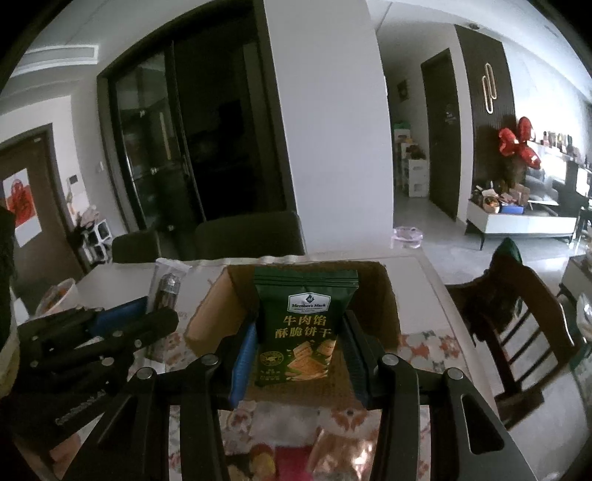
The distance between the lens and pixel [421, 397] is 2.4 inches.
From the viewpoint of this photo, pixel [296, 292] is 4.2 inches away.
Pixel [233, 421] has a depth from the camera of 10.2 inches.
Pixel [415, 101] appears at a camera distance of 105.3 inches.
